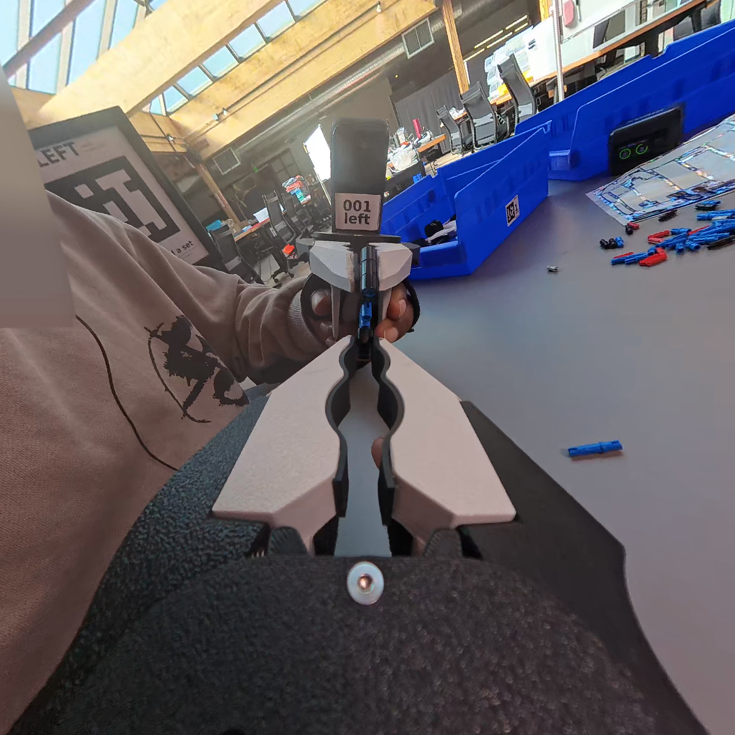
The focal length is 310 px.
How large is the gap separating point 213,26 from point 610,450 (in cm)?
586.2

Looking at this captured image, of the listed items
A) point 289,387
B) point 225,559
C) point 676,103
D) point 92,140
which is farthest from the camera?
point 92,140

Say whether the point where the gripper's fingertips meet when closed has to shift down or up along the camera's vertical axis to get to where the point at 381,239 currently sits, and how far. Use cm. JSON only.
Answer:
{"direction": "up", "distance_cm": 8.4}

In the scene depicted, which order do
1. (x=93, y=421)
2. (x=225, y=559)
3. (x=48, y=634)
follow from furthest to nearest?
(x=93, y=421) → (x=48, y=634) → (x=225, y=559)

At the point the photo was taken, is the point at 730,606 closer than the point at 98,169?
Yes

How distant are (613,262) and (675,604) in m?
0.284

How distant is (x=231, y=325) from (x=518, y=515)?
0.399 m

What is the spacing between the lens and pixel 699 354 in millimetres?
186

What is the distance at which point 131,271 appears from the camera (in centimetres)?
31.0

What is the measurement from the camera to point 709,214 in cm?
28.0

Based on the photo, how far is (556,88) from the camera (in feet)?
7.512

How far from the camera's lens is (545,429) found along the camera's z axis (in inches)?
7.57

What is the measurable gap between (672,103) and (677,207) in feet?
0.893

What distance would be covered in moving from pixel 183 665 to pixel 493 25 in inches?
294.59

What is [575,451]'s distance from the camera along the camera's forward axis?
0.555ft

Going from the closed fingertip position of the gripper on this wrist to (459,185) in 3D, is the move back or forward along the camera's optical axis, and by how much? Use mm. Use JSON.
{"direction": "forward", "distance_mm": 455}

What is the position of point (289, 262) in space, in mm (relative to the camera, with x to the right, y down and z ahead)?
(-1224, -1658, 4847)

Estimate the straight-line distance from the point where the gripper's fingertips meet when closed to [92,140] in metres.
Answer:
0.759

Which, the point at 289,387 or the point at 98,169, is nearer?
the point at 289,387

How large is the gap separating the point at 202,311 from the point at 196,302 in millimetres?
11

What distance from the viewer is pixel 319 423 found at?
0.085 metres

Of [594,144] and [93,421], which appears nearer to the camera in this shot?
[93,421]

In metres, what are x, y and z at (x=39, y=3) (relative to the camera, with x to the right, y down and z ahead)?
(-3.940, -4.372, 3.702)

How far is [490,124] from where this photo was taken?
12.191ft

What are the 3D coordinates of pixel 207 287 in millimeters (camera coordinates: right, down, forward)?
(-201, -101, 387)

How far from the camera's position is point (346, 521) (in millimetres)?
203

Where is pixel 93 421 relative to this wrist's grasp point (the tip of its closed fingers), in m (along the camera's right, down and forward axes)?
(-0.196, 0.053, 0.068)
